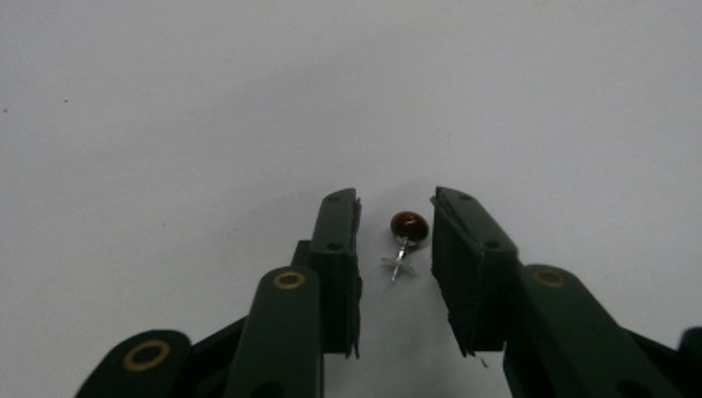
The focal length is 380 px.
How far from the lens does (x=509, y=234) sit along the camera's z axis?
11.8 cm

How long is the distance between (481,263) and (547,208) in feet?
0.221

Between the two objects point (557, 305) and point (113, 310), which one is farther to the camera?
point (113, 310)

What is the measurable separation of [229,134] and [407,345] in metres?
0.094

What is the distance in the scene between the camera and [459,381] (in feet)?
0.338

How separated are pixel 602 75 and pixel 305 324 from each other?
0.148 meters

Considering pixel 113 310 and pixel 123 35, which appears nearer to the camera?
pixel 113 310

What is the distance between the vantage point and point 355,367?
105 millimetres

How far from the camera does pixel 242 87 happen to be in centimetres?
14.4

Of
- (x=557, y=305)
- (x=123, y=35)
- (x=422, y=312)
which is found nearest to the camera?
(x=557, y=305)

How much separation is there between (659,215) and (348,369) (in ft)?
0.361

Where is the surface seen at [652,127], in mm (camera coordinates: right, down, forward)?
(108, -26, 131)

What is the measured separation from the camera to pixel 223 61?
5.90 inches

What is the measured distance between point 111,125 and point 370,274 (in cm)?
11.0

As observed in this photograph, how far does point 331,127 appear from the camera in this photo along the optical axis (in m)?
0.136

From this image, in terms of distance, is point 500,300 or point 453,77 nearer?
point 500,300

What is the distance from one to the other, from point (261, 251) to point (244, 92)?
0.063m

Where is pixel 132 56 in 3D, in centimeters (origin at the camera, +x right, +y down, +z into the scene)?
(-8.9, -5.8, 15.3)

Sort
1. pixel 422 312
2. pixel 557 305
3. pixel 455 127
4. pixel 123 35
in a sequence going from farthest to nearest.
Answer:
pixel 123 35 > pixel 455 127 > pixel 422 312 > pixel 557 305

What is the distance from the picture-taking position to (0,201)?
12.9 centimetres

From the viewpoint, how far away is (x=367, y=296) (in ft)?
0.370

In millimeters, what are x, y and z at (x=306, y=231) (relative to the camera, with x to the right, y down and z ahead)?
(-14, 10, 121)

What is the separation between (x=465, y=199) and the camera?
0.088 meters
